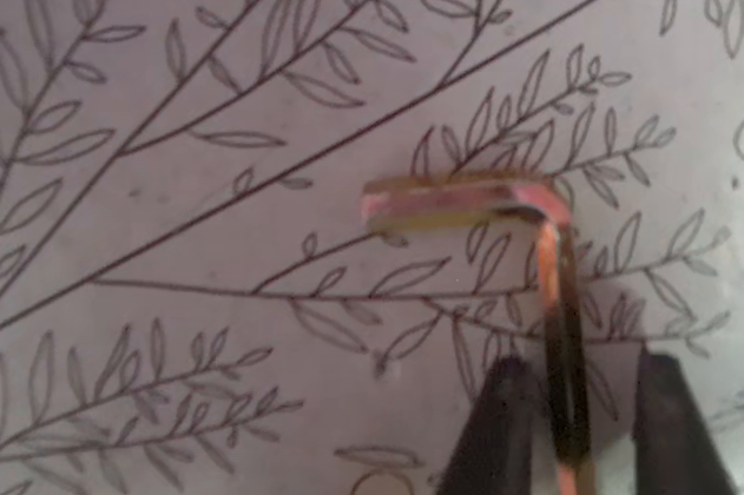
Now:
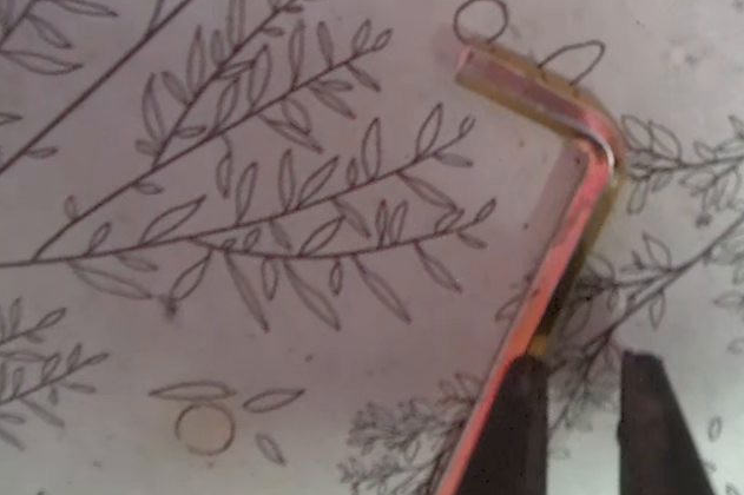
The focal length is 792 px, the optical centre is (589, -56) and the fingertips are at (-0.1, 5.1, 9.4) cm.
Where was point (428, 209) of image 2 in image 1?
[664, 310]
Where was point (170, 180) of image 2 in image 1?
[419, 236]
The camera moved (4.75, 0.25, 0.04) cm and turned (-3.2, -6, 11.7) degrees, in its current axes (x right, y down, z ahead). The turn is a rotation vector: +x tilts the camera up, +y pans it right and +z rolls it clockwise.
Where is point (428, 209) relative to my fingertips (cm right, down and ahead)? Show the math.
In image 1: (664, 310)
Lens distortion: small
Without the rotation = (664, 310) rotated by (3.2, 6, -11.7) degrees = (814, 234)
Shift in x = 814 - 428 = 386 px
Pixels from centre = 814 - 589 = 225 px
Depth = (focal length * move right - pixels from centre * move ahead) / shift = (792 * 4.75 - 225 * 0.04) / 386 = (3762 - 9) / 386 = 3753 / 386 = 9.7 cm
Right of the camera: about -2.0 cm
Down from the camera: about 3.0 cm
Offset = (right, down, depth) - fingertips = (-2.0, 3.0, 9.7) - (-0.1, 5.1, 9.4) = (-1.9, -2.1, 0.3) cm
Between the fingers? maybe
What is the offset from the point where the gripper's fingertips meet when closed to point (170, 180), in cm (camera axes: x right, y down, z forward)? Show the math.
In image 1: (419, 236)
Lens distortion: small
Without the rotation = (419, 236) rotated by (3.2, 6, -11.7) degrees = (562, 203)
Shift in x = 562 - 170 = 392 px
Pixels from centre = 562 - 589 = -27 px
Depth = (focal length * move right - pixels from centre * move ahead) / shift = (792 * 4.75 - (-27) * 0.04) / 392 = (3762 - (-1.08)) / 392 = 3763.08 / 392 = 9.6 cm
Right of the camera: about -5.1 cm
Down from the camera: about 2.7 cm
Offset = (right, down, depth) - fingertips = (-5.1, 2.7, 9.6) - (-0.1, 5.1, 9.4) = (-5.0, -2.4, 0.2) cm
Between the fingers? no
